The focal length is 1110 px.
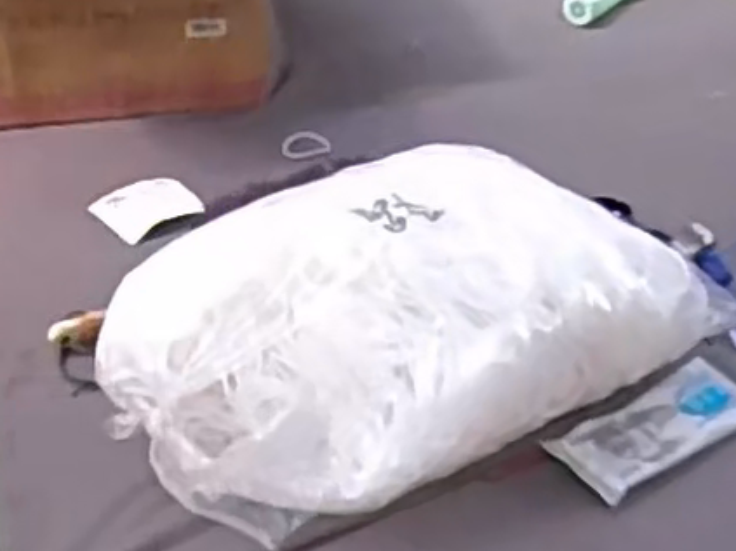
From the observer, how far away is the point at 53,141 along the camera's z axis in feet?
4.676

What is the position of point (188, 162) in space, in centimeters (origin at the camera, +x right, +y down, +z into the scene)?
(-23.0, -14.5, 141.4)

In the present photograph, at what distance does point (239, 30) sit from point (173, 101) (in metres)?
0.139

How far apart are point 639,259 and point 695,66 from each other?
30.97 inches

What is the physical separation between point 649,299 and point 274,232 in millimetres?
323

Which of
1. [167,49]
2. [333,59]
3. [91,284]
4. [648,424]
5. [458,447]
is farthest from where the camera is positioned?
[333,59]

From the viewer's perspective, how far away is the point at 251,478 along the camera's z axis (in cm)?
75.9

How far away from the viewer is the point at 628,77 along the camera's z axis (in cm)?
167.2

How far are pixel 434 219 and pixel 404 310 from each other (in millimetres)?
79

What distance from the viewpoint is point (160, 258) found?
921 millimetres

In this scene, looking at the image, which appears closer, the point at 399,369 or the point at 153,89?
the point at 399,369

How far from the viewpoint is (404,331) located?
893 millimetres

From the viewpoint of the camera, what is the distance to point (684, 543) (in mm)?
861

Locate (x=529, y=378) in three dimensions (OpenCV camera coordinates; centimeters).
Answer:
(12.9, 8.2, 89.5)

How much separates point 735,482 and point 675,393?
0.107 meters

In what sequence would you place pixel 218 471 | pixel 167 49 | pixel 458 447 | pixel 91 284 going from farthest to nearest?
1. pixel 167 49
2. pixel 91 284
3. pixel 458 447
4. pixel 218 471

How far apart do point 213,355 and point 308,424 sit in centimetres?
14.3

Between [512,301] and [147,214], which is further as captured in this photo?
[147,214]

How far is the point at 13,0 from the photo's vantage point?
4.438 feet

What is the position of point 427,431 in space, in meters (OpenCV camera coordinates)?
(0.044, 0.118, 0.839)

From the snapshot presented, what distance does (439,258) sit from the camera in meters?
0.883

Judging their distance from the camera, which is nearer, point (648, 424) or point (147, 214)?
point (648, 424)

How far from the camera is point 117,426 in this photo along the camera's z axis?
2.919 ft
